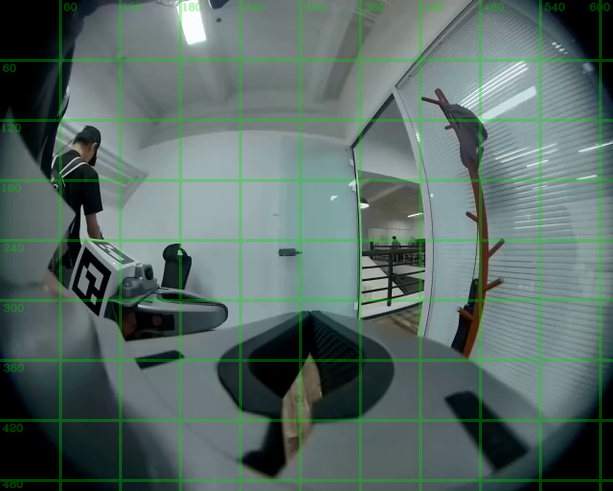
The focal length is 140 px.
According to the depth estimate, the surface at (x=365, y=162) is 1.79 metres from the camera.
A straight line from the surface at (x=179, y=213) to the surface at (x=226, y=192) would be 0.57 metres long.
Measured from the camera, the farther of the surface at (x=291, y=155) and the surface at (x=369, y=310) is the surface at (x=369, y=310).
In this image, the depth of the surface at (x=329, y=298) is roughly 1.49 metres.
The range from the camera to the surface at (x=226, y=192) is 1.31 metres.
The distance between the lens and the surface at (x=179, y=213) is 1.20 metres.
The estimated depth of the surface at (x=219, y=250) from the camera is 1.29 metres.
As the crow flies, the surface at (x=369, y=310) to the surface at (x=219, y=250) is 2.08 metres.
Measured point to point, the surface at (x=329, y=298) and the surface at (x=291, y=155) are 1.59 metres apart.
